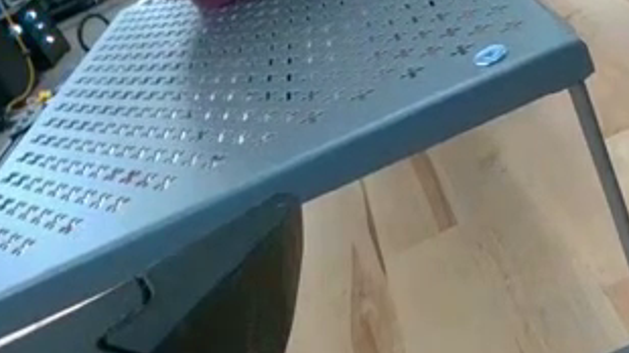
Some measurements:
Verify: pixel (414,114) has smaller depth from the camera than pixel (19,173). Answer yes or no. -> yes
Depth to pixel (427,262), please. -> The camera is 338 mm from pixel (427,262).
How far apart, point to point, are pixel (615,323) and pixel (410,301)? -> Around 98 mm, point to point.
